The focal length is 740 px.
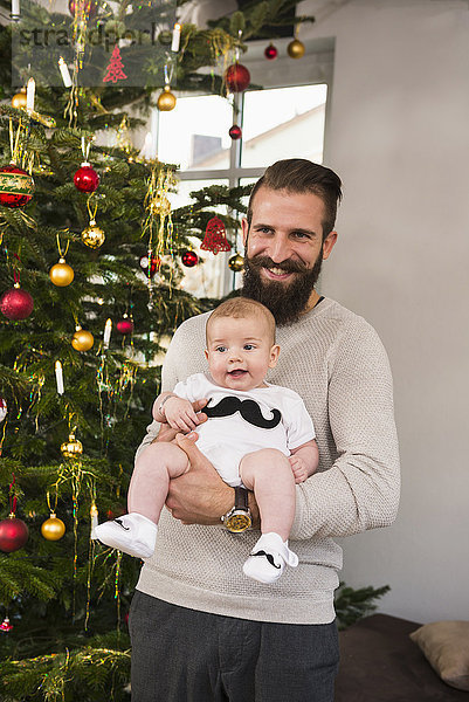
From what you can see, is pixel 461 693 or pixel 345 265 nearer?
pixel 461 693

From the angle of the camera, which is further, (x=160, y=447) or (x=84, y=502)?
(x=84, y=502)

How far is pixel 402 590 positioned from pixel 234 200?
1.83 meters

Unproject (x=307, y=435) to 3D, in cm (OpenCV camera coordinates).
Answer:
(13, 16, 136)

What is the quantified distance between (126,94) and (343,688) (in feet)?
6.89

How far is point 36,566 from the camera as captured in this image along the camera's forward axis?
2.09m

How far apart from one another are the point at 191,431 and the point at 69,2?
5.13ft

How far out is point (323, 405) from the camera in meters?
1.41

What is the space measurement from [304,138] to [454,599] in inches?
87.2

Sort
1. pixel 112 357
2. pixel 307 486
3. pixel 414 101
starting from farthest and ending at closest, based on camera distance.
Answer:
pixel 414 101 → pixel 112 357 → pixel 307 486

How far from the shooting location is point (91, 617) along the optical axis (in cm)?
249

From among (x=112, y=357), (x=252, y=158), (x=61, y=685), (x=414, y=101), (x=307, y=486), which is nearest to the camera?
(x=307, y=486)

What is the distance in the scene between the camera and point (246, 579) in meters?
1.34

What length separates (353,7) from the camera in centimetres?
331

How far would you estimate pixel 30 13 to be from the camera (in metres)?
2.24

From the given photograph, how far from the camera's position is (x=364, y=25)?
3.29 m

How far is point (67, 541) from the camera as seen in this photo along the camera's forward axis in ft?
7.39

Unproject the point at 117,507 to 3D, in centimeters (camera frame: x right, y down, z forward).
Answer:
(-33, 44, 210)

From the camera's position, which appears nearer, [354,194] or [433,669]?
[433,669]

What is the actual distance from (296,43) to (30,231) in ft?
4.97

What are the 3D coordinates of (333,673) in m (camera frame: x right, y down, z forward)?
(0.19, 0.62, 1.42)

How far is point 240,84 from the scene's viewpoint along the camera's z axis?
2.49 meters

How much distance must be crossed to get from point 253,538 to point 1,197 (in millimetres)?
993
